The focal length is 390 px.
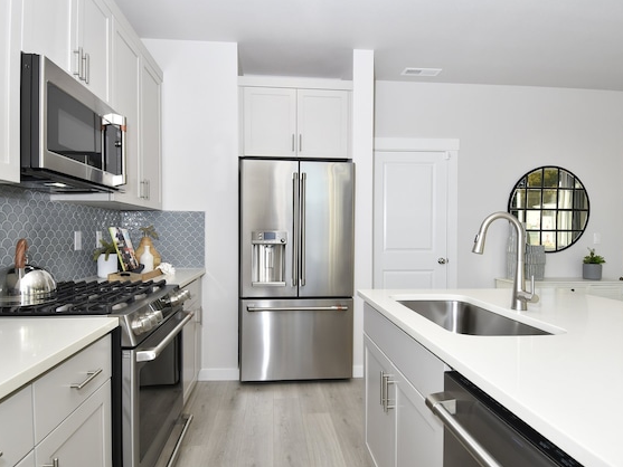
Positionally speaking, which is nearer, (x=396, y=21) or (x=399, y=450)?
(x=399, y=450)

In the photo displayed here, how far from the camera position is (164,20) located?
9.38 ft

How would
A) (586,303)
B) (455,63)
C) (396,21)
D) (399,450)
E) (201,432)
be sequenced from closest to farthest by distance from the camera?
1. (399,450)
2. (586,303)
3. (201,432)
4. (396,21)
5. (455,63)

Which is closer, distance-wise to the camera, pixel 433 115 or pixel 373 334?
pixel 373 334

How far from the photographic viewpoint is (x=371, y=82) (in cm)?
335

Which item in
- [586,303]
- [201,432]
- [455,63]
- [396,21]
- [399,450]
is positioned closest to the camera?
[399,450]

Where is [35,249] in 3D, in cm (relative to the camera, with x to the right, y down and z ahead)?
(-140, 8, 196)

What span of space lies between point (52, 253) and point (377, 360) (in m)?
1.80

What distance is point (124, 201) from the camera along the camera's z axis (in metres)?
2.34

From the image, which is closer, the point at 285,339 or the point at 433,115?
the point at 285,339

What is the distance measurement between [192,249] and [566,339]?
8.78ft

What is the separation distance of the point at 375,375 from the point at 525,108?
363cm

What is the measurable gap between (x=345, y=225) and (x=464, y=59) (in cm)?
188

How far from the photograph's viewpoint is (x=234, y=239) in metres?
3.23

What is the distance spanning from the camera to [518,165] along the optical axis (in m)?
4.18

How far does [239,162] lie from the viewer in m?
3.14

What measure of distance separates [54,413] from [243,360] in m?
2.10

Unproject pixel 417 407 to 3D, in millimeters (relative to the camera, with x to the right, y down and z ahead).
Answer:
(337, 553, 1266)

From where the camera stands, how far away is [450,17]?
9.24ft

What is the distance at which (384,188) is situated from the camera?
400cm

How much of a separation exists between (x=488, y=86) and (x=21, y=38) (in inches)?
161

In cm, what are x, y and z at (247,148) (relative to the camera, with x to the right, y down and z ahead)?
(-53, -71, 328)

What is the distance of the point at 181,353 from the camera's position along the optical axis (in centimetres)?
218
